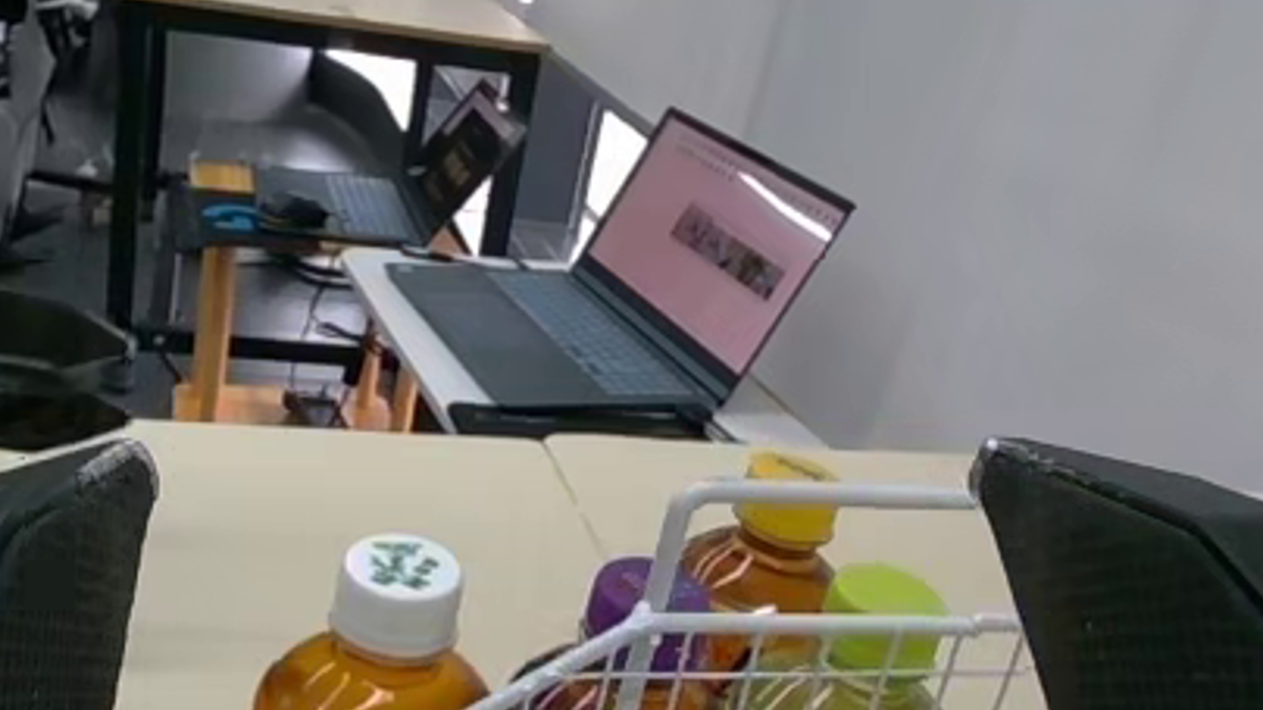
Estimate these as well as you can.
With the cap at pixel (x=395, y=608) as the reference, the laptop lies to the right in the picture.
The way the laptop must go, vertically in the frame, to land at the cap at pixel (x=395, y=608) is down.
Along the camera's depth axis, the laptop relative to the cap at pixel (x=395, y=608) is farther.
